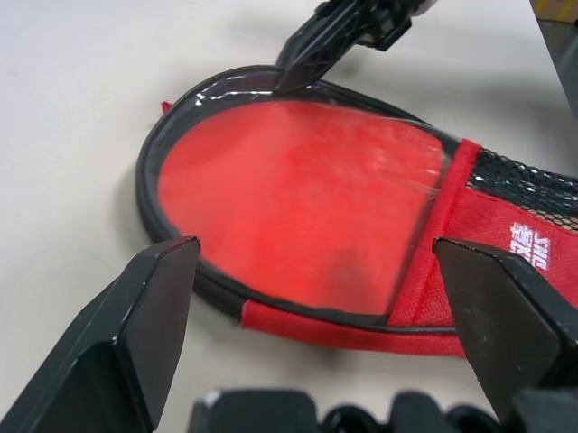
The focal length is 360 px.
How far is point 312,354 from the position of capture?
0.143m

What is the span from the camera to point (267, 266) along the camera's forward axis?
146 mm

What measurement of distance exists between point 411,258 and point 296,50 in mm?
137

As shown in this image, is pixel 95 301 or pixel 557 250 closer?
pixel 95 301

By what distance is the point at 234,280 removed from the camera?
0.460ft

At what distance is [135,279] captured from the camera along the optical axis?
0.070m

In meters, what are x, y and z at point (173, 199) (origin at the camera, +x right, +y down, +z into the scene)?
(-0.052, -0.008, 0.162)

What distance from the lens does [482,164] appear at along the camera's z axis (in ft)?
0.644

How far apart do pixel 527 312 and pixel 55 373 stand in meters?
0.081

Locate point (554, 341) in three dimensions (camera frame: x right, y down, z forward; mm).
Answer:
(45, 21, 60)

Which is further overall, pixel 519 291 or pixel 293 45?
pixel 293 45

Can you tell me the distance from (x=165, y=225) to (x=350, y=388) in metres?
0.099

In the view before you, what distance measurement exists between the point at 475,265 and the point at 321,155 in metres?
0.119

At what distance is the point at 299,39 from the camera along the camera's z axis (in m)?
0.211

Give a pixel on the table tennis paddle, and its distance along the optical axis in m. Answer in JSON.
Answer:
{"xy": [290, 198], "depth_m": 0.170}

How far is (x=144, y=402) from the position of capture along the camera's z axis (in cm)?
6.5

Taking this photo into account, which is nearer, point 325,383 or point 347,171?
point 325,383

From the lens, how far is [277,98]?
0.723 ft
